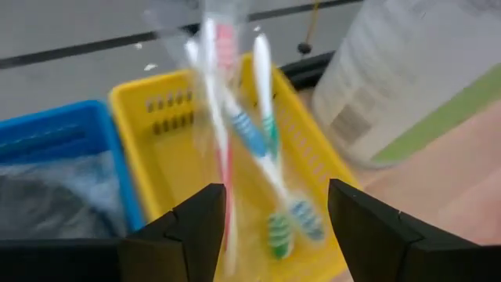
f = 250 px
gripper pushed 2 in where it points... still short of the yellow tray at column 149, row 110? Yes.
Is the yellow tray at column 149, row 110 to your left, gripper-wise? Yes.
